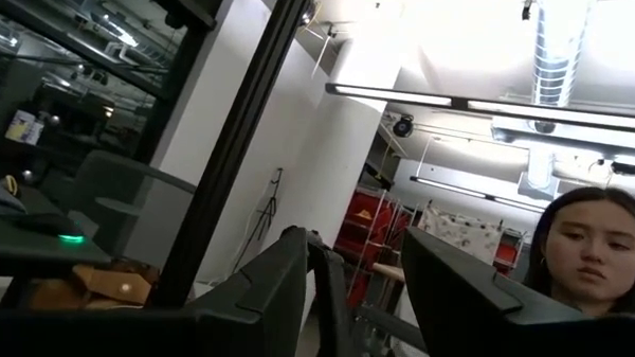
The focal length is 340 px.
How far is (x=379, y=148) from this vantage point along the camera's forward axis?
17.395ft

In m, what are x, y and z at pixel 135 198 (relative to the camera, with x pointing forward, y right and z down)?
(1.213, -0.646, 0.071)

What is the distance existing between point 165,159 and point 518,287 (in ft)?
10.244

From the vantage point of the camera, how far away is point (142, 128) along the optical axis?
117.49 inches

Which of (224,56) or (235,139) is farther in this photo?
(224,56)

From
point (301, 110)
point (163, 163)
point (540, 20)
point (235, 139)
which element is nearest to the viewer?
point (235, 139)

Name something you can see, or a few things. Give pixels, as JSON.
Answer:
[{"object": "person", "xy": [596, 249]}]

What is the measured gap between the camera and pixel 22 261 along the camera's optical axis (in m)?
0.690

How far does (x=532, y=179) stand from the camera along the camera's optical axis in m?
4.598

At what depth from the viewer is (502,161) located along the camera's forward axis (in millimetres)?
4965

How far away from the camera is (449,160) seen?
5.218m

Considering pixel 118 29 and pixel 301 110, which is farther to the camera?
pixel 301 110

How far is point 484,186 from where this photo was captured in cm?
495.6

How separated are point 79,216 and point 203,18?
7.966ft

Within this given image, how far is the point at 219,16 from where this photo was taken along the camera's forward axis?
10.195ft

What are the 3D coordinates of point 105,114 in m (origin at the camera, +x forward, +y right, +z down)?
(2.786, -1.740, -0.521)

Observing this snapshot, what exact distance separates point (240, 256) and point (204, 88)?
5.527 ft

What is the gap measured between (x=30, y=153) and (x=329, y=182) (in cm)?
238.7
